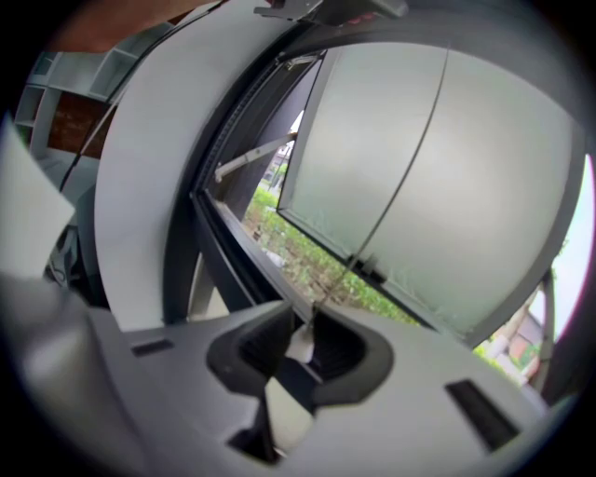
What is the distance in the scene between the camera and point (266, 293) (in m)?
0.156

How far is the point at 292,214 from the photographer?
1.793 ft

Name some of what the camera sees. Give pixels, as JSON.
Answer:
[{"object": "thin cord", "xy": [329, 293]}]

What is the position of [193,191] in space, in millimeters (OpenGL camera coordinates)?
(-288, 115, -308)

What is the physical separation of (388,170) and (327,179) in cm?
18.9

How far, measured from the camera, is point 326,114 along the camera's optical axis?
0.380 metres

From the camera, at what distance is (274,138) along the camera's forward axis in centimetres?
43.4

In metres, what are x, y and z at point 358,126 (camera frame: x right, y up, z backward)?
(0.164, 0.312, -0.327)

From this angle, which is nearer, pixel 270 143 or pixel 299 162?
pixel 270 143

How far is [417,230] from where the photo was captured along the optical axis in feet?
0.924

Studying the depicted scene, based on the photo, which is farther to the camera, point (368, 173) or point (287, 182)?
point (287, 182)

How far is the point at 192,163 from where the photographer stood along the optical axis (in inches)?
11.76

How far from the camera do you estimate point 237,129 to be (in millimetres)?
292

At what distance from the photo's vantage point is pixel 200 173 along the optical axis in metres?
0.297

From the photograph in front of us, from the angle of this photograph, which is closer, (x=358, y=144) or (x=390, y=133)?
(x=390, y=133)

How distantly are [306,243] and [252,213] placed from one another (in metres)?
1.149

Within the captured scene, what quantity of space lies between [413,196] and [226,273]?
1.343ft

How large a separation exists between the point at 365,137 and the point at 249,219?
7.335 feet
